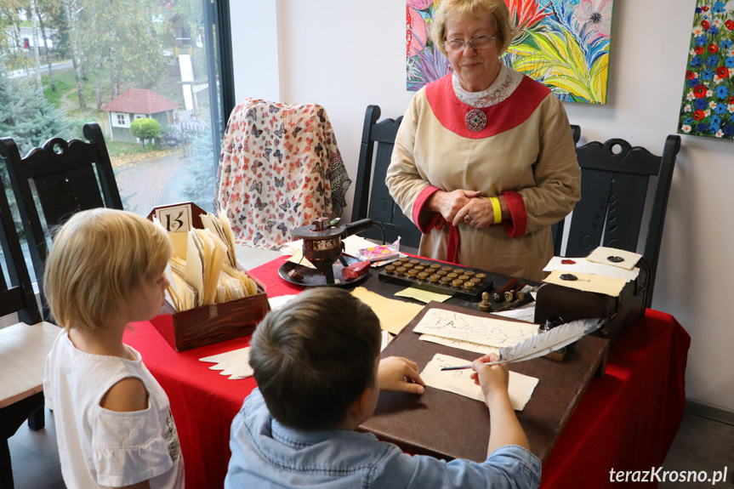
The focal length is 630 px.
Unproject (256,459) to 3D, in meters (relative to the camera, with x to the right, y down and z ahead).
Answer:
(-0.16, 0.31, 0.91)

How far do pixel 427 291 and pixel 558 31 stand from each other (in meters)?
1.42

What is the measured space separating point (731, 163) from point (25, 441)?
9.52 ft

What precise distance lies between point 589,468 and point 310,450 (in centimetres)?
63

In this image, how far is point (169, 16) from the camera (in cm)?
333

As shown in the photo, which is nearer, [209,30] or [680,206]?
[680,206]

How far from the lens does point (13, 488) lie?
1871mm

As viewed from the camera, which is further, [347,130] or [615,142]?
[347,130]

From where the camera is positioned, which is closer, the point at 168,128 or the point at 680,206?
the point at 680,206

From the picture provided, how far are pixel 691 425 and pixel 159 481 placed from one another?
7.58ft

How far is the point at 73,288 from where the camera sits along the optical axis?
3.60 feet

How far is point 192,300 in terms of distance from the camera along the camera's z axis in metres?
1.47

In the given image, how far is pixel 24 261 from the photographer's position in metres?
2.20

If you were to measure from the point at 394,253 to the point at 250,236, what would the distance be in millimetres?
1443

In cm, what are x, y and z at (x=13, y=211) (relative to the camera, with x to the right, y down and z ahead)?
(-158, -15, 281)

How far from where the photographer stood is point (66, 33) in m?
2.88

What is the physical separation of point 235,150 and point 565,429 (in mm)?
2434

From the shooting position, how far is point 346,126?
3361 mm

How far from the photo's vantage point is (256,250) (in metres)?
3.28

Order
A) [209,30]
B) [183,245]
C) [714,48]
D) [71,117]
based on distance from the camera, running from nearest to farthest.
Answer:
1. [183,245]
2. [714,48]
3. [71,117]
4. [209,30]

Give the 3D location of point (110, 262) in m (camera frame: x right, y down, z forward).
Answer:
(-0.45, 0.03, 1.10)

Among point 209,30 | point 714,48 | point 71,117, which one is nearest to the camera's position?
point 714,48

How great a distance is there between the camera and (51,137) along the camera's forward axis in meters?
2.90
